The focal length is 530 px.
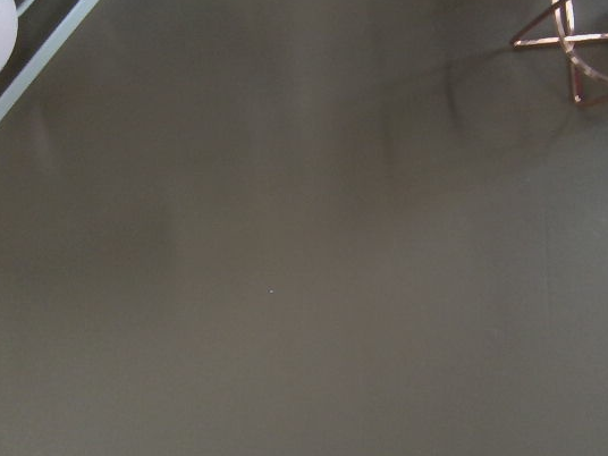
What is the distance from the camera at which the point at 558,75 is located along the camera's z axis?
1.225ft

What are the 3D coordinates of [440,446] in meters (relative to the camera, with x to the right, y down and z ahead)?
(0.096, 0.153, 0.366)

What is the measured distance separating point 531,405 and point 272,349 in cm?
18.9

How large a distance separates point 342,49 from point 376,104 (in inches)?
1.76

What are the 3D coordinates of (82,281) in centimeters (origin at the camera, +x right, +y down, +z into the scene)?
(-14.9, 3.6, 36.0)

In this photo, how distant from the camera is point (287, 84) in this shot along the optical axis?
364mm

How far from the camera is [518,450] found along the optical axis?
1.209 feet

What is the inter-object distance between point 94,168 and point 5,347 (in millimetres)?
135

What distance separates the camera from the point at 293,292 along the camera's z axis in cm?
36.3

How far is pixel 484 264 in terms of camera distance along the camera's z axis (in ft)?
1.212

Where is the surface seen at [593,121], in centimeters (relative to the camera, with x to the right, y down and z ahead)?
(20.9, -7.7, 37.5)

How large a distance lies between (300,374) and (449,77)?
23.2 centimetres

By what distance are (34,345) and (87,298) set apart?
0.047 metres

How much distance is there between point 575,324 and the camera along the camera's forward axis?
14.67 inches

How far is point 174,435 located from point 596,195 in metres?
0.342

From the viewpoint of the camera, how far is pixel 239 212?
36.2cm

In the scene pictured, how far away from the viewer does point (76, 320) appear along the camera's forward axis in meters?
0.360

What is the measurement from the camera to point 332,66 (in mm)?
365
